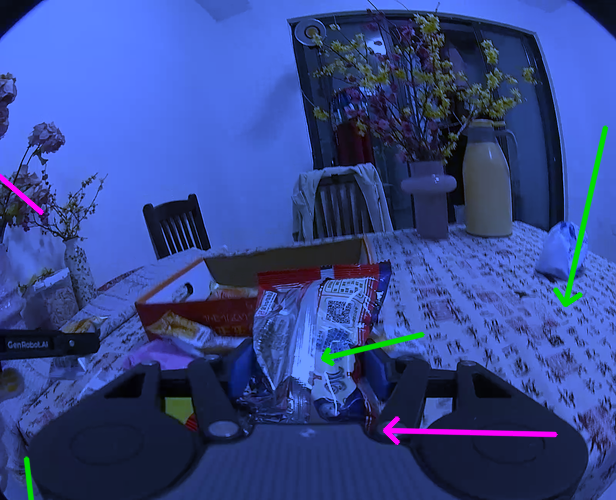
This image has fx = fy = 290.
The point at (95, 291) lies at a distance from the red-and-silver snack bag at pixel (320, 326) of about 30.2 inches.
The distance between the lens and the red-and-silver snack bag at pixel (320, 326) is 5.1 inches.
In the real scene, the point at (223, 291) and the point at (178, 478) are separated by 18.0 inches, point to point.
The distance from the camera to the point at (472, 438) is 1.8 inches.
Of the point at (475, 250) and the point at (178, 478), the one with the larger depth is the point at (475, 250).
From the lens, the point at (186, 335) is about 11.9 inches away.
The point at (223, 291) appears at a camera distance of 18.8 inches.
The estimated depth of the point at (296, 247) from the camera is 20.5 inches.
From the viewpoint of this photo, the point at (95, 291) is 24.5 inches away.
